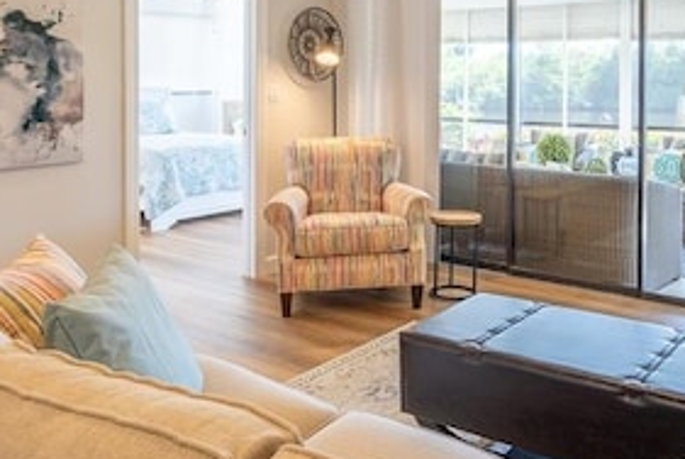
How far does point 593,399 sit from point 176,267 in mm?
3749

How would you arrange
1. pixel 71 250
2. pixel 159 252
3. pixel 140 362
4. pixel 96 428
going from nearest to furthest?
1. pixel 96 428
2. pixel 140 362
3. pixel 71 250
4. pixel 159 252

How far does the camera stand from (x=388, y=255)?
4.18m

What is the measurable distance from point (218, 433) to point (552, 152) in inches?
164

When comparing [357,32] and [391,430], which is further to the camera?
[357,32]

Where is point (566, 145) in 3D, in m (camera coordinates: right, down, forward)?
(1.47, -0.55, 4.55)

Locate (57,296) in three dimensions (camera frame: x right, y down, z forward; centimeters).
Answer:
(-64, 14, 178)

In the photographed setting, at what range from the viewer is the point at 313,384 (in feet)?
10.5

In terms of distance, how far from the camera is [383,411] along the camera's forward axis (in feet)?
9.57

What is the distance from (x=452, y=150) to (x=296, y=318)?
5.85ft

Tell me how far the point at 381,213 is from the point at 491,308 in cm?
179

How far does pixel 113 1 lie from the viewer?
3.97 metres

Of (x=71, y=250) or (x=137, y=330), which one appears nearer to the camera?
(x=137, y=330)

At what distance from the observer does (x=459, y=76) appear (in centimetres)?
501

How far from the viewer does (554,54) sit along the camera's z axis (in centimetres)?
450

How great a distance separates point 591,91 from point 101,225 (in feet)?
9.85

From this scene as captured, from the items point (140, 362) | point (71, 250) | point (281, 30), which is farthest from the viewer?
point (281, 30)

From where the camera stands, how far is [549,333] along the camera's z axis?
95.9 inches

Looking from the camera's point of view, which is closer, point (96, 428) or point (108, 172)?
point (96, 428)

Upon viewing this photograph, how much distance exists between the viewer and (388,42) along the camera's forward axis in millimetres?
5019

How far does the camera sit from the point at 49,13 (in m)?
3.71

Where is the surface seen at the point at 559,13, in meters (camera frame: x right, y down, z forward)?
(1.41, -1.40, 4.43)

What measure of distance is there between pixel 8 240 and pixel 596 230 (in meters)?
3.28
